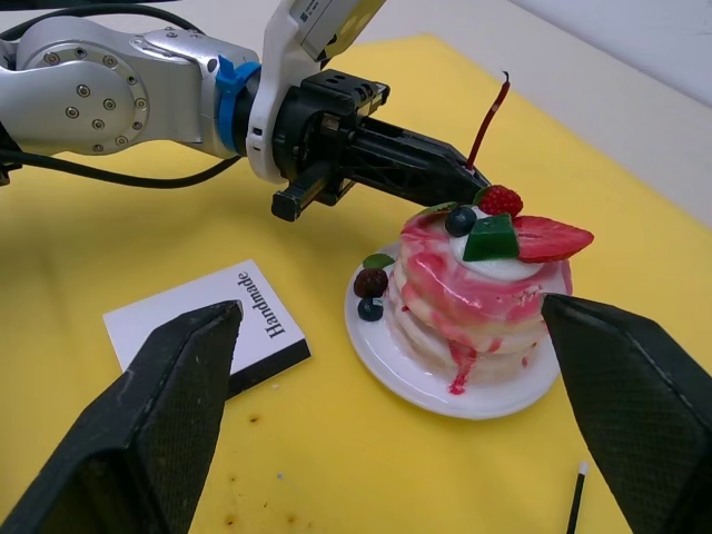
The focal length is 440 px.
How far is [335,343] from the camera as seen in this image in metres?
0.239

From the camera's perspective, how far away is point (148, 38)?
0.222 m

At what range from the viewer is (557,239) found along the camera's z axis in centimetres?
18.4

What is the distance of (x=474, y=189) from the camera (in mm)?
210

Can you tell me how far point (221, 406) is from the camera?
9.1cm

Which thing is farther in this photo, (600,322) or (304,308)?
(304,308)

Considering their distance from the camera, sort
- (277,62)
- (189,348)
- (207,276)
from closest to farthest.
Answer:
(189,348) → (277,62) → (207,276)

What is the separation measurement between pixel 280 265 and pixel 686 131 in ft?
1.642

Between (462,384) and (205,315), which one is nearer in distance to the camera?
(205,315)

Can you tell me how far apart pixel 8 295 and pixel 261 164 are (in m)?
0.161

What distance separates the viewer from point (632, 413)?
0.071 m

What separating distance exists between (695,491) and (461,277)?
13.0 cm

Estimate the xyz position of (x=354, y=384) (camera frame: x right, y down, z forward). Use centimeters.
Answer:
(-0.1, 6.3, 22.5)

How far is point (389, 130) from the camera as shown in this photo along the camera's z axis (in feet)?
0.741

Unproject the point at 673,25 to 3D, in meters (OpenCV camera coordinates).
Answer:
(0.416, -0.311, 0.561)

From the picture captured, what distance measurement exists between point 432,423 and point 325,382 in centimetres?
5.8

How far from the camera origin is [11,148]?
0.667ft

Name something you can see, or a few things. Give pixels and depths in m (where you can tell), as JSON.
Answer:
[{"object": "yellow mat", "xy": [88, 268]}, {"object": "match", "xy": [576, 503]}, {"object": "matchbox", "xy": [251, 313], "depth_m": 0.235}]
